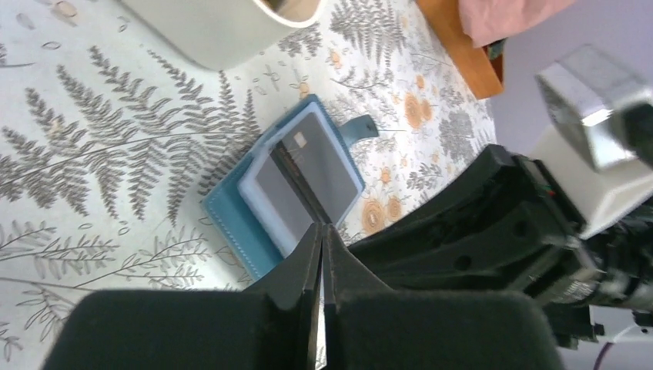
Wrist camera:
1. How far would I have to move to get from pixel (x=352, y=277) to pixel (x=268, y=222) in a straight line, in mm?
123
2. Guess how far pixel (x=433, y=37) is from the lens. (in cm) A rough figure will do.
51
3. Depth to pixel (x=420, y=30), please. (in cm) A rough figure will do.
47
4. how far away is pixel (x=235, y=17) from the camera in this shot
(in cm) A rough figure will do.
16
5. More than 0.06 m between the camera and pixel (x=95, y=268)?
Yes
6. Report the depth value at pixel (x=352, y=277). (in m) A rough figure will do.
0.09
